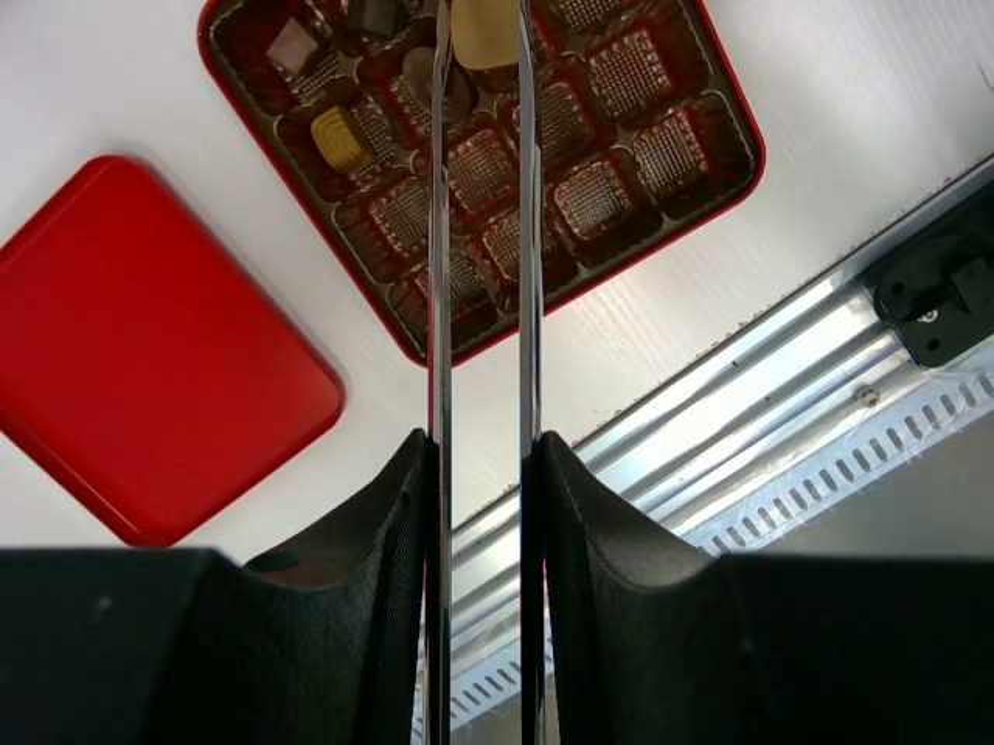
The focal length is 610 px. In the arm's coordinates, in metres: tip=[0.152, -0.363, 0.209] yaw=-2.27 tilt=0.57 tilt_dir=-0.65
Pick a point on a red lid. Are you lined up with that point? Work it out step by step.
Red lid: at (160, 387)
Spot straight below the gripper: (496, 321)
Offset right in the picture ≈ -0.198 m
Offset up in the picture ≈ -0.055 m
Picture right, in the arm's axes = (cos(yaw), sin(yaw)) = (cos(-2.27), sin(-2.27)) = (-0.644, -0.765)
Picture up, in the arm's axes = (-sin(yaw), cos(yaw)) = (0.765, -0.644)
Move = offset right × picture right + offset up × picture up = -0.198 × (-0.644, -0.765) + (-0.055) × (0.765, -0.644) = (0.085, 0.187) m
Target = tip + move = (0.152, -0.363) + (0.085, 0.187) = (0.237, -0.176) m
Distance to move = √(0.085² + 0.187²) = 0.205 m
Lined up (within 0.02 m)? 0.205 ≥ 0.02, so no
